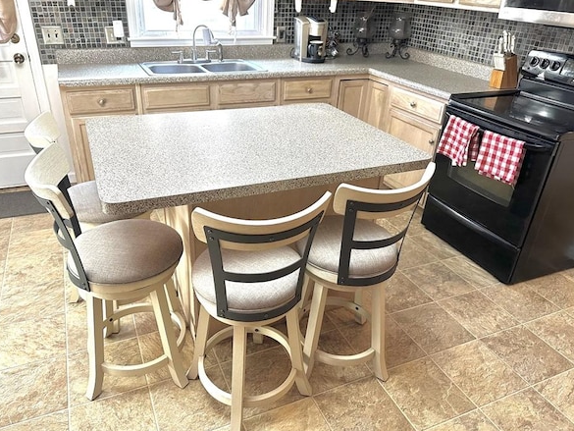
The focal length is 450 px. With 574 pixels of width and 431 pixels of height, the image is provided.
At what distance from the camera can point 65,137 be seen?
329 cm

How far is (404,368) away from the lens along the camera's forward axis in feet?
6.43

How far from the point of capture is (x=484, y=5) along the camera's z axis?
2.74 meters

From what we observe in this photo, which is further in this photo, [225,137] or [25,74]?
[25,74]

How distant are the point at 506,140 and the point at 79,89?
2.48 metres

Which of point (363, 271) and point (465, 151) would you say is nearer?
point (363, 271)

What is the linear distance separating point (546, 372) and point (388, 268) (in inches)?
39.6

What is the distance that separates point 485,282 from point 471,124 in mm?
900

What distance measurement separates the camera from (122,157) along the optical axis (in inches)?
61.1

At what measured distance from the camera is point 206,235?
1.20 metres

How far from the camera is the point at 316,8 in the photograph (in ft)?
12.3

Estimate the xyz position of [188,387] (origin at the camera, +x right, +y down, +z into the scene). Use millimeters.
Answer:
(-394, 689, 1785)

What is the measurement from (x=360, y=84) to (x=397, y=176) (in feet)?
2.57

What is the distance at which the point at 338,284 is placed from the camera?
155 centimetres

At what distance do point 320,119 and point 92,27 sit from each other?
6.82 ft

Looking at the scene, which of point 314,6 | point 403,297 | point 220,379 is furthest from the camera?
point 314,6

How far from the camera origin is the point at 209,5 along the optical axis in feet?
11.6

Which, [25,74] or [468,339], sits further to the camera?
[25,74]

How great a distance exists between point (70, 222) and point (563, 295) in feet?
8.27

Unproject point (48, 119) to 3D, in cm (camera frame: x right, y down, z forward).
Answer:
(-98, -39, 182)

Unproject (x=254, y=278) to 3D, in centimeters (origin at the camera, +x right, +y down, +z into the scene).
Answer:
(-9, 18, 128)

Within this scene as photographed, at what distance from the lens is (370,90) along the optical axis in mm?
3528

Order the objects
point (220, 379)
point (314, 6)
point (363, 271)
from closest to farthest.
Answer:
1. point (363, 271)
2. point (220, 379)
3. point (314, 6)
